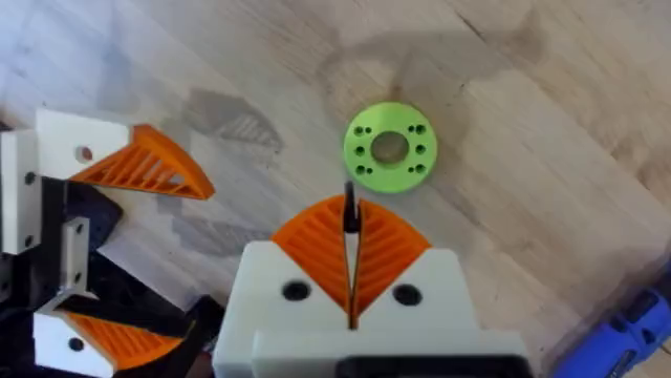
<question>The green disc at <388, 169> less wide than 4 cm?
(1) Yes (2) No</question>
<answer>2</answer>
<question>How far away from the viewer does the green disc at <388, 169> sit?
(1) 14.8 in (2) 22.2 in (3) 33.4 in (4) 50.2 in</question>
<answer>1</answer>
